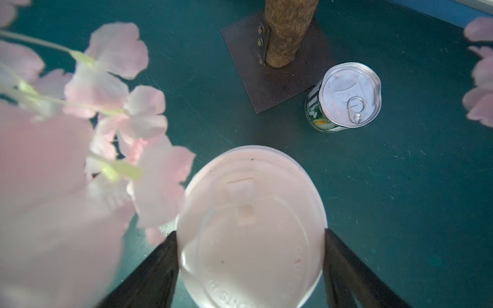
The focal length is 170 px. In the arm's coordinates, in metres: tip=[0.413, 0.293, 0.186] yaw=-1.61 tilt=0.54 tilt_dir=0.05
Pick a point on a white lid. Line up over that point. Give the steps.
White lid: at (250, 226)
Spot straight below the gripper: (246, 247)
Gap right in the picture: about 0.002 m
Gap up in the picture: about 0.014 m
Picture right, in the arm's axes = (cos(yaw), sin(yaw)) = (cos(-1.61), sin(-1.61)) = (-0.039, -0.999)
Picture up, in the arm's axes = (-sin(yaw), cos(yaw)) = (0.999, -0.039)
Move = gap right * picture right + gap up * picture up = 0.002 * (-0.039, -0.999) + 0.014 * (0.999, -0.039) = (0.014, -0.003) m
Goal = tip + move = (0.413, 0.293) + (0.014, -0.003) = (0.427, 0.290) m
Distance to move = sqrt(0.014^2 + (-0.003)^2) = 0.014 m
Lined up already (within 0.02 m)? 0.014 < 0.02, so yes
